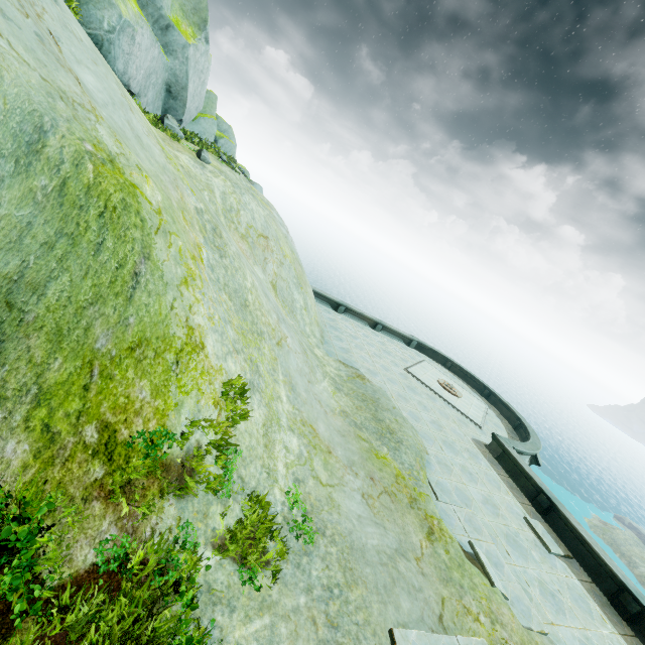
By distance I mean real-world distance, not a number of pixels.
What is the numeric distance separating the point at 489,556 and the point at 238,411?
905 centimetres

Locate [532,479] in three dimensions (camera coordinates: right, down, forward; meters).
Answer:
(9.54, 7.11, 14.64)

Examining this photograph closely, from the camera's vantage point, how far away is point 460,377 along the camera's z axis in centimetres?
2777

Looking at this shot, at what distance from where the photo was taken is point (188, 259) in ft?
19.7

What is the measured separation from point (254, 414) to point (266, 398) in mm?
750

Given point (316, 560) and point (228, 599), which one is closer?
point (228, 599)

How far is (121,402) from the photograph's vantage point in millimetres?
4703

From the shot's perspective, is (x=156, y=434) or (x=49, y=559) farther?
(x=156, y=434)

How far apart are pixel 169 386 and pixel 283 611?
13.2ft

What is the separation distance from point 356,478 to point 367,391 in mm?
5946

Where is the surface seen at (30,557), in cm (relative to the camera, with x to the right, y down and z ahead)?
(-329, 265, 364)

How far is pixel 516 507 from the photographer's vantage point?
527 inches

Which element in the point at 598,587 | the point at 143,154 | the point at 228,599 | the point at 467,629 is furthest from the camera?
the point at 598,587

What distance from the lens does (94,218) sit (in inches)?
170

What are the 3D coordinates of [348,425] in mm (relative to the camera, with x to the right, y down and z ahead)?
(875, 3518, 10984)

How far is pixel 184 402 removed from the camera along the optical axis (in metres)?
5.50

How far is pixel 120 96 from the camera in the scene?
643 centimetres

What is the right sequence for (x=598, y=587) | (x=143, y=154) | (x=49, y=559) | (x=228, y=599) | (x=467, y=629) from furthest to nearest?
(x=598, y=587) → (x=467, y=629) → (x=143, y=154) → (x=228, y=599) → (x=49, y=559)

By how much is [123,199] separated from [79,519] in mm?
4314

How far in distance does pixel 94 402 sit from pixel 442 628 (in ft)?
25.2

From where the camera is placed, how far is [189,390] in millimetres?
5602

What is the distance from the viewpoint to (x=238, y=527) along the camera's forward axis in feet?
18.3

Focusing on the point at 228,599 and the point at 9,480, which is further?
the point at 228,599
